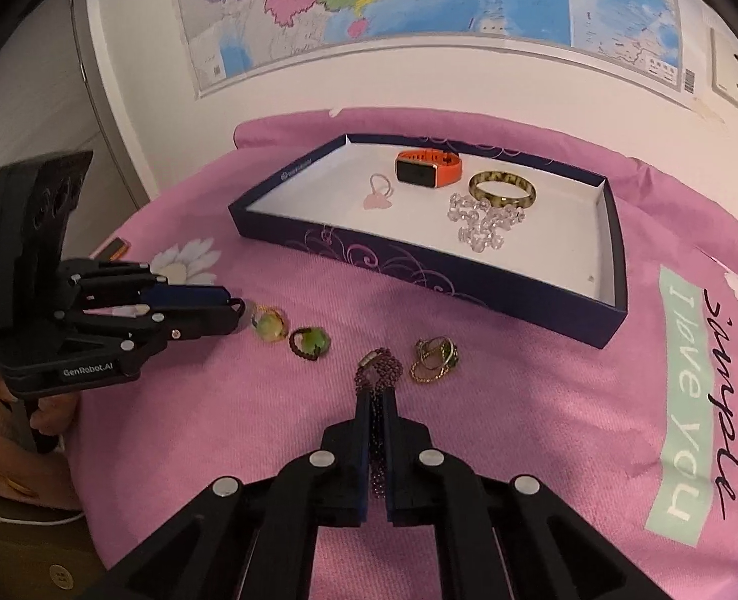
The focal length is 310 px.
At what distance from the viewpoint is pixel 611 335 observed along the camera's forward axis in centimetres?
12.3

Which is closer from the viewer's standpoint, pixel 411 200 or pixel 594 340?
pixel 594 340

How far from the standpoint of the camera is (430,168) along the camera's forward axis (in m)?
0.254

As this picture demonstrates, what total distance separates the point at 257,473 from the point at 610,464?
0.540 feet

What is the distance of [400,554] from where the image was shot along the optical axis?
0.088m

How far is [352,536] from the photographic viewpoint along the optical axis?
9.6cm

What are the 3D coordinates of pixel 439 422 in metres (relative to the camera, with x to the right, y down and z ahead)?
(0.031, 0.054, 0.126)

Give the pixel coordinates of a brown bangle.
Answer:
[502,190]

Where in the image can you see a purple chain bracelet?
(377,372)

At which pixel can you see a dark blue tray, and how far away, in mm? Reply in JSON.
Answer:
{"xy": [421, 272], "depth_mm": 176}

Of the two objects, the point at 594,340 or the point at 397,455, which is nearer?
the point at 397,455

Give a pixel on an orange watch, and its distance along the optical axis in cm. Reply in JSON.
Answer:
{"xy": [429, 166], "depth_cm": 25.3}

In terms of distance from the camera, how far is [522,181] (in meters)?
0.251

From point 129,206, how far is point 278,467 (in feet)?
4.937

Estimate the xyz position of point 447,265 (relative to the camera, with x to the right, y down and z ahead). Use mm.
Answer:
(42, -19, 161)

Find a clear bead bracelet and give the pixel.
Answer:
(483,222)

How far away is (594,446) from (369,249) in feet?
0.540

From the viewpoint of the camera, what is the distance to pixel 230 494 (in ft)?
0.188

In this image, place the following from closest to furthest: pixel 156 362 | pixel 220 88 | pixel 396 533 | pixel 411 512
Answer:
1. pixel 411 512
2. pixel 396 533
3. pixel 156 362
4. pixel 220 88

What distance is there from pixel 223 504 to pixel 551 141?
40.1cm

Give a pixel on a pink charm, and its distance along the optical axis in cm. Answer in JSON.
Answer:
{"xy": [379, 194], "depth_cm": 27.0}

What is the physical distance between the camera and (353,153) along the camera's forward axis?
344mm

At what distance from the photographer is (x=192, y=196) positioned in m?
0.382
